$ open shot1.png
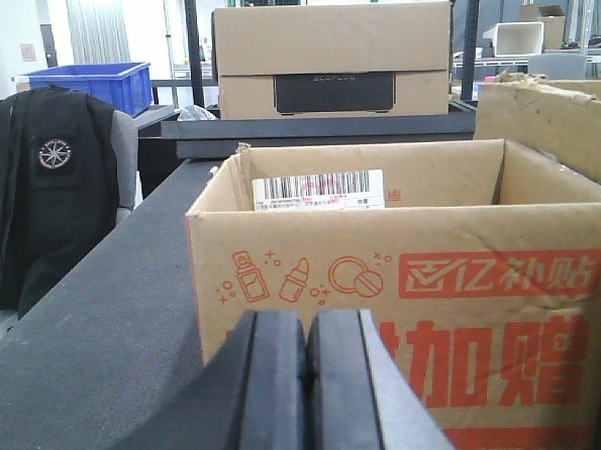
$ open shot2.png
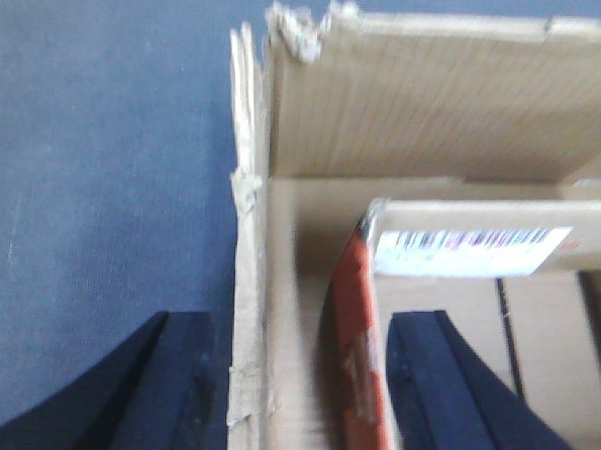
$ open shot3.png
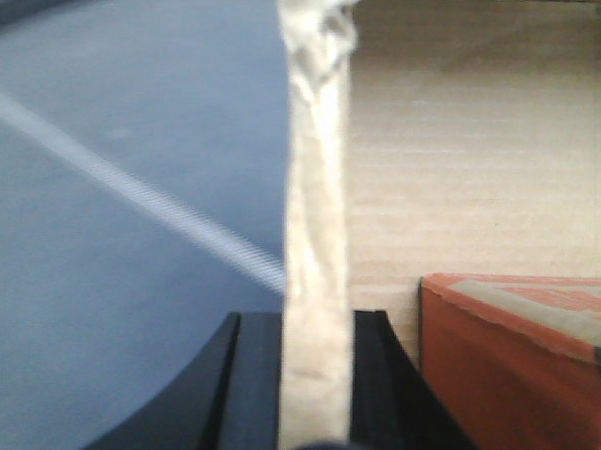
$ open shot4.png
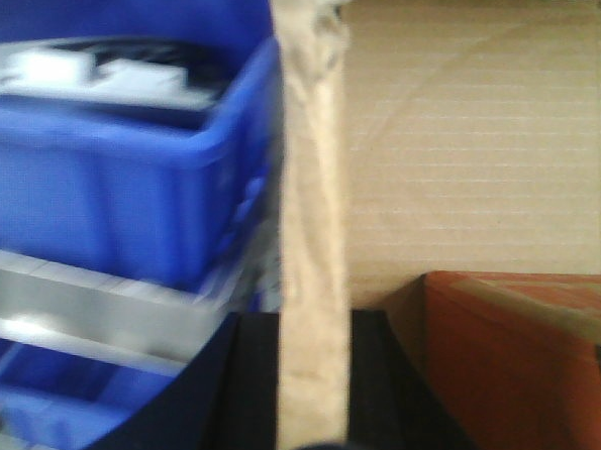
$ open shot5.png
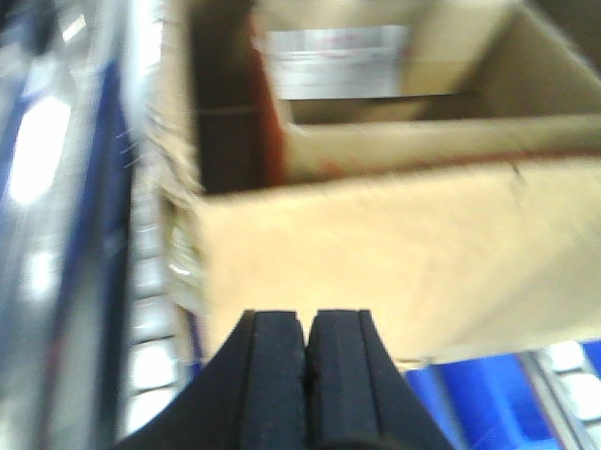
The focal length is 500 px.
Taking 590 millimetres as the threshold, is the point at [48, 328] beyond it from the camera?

No.

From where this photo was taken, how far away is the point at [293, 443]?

72 millimetres.

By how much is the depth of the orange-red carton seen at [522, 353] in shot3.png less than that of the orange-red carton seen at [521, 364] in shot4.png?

59 millimetres.

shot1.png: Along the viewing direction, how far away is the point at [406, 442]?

66 millimetres.

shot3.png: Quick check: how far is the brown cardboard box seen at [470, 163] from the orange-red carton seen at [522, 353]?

121 millimetres.

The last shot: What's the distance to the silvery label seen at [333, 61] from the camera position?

362 millimetres.

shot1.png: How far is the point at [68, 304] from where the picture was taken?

500 millimetres.

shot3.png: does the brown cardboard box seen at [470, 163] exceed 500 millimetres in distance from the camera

No.

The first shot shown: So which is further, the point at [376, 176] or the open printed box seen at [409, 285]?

The point at [376, 176].

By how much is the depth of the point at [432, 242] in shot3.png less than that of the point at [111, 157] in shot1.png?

932 millimetres.

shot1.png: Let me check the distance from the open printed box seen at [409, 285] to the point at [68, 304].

389 millimetres.

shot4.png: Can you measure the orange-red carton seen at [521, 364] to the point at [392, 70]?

162 millimetres.

